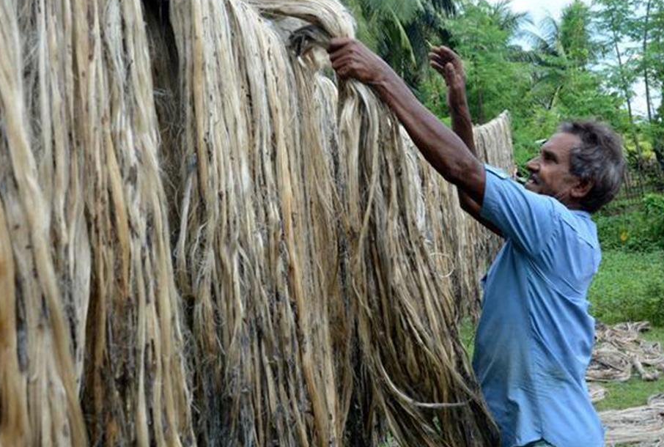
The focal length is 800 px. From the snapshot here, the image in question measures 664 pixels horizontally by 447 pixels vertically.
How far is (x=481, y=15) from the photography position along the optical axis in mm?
16014

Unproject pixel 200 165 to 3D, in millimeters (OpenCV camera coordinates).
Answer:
(-254, -111, 1544)

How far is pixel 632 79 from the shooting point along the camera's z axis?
1721 cm

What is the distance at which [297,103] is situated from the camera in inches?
78.1

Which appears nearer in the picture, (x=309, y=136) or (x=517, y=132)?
(x=309, y=136)

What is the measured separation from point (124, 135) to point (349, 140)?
0.82 metres

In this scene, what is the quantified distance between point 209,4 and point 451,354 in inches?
45.7

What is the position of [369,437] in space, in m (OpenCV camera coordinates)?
(0.10, 0.59, 2.22)

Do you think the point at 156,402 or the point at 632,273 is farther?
the point at 632,273

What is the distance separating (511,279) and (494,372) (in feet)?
0.91

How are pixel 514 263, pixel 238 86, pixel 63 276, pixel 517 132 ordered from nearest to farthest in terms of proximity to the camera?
pixel 63 276, pixel 238 86, pixel 514 263, pixel 517 132

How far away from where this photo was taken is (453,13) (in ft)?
82.0

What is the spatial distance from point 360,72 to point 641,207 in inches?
636

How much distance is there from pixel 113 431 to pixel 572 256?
58.6 inches

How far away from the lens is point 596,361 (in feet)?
24.7

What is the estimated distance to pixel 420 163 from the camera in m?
5.78

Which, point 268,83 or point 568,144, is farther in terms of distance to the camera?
point 568,144

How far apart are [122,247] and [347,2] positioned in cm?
1951

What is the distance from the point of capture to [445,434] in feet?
7.22

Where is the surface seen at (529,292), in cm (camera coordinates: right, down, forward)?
(57, 20, 232)

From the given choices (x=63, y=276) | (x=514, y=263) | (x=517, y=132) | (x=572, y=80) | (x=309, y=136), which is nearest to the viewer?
(x=63, y=276)

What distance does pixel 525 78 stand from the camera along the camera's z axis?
56.6ft

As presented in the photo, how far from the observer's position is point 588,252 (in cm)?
236
